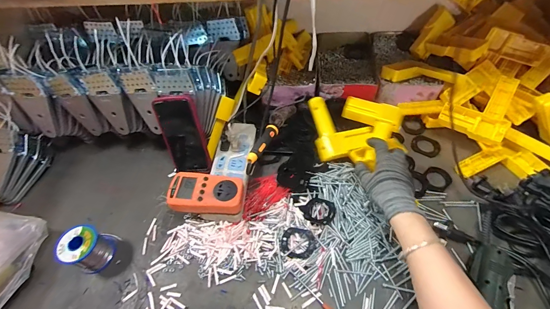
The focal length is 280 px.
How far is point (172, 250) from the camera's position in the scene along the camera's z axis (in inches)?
19.76

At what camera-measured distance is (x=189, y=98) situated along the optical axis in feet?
1.68

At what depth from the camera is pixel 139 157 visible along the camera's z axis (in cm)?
64.9

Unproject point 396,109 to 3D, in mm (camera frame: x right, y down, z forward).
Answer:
(243, -90, 554)

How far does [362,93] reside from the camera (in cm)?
62.6

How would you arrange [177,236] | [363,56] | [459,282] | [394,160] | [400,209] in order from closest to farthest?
1. [459,282]
2. [400,209]
3. [394,160]
4. [177,236]
5. [363,56]

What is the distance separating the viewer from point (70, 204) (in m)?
0.59

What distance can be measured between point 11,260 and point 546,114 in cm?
98.6

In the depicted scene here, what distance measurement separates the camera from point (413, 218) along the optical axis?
40.7 centimetres

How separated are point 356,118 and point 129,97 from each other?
18.19 inches

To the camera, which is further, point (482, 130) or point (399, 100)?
point (399, 100)

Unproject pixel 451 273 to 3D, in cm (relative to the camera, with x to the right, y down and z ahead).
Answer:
(22.2, 15.0, 34.9)

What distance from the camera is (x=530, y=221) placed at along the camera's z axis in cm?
45.8

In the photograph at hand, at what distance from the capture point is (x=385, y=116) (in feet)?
1.84

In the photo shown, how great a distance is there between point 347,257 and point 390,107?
0.985ft

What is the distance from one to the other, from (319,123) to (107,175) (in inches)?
19.47

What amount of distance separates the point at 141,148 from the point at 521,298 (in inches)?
30.41

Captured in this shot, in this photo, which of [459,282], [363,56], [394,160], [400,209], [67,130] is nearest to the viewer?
[459,282]

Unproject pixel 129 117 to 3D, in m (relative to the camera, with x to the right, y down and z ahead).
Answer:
(-0.302, -0.078, 0.576)

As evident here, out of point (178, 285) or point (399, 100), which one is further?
point (399, 100)

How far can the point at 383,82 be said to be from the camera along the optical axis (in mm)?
620

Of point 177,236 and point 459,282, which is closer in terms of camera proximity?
point 459,282

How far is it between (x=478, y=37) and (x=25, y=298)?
103.3cm
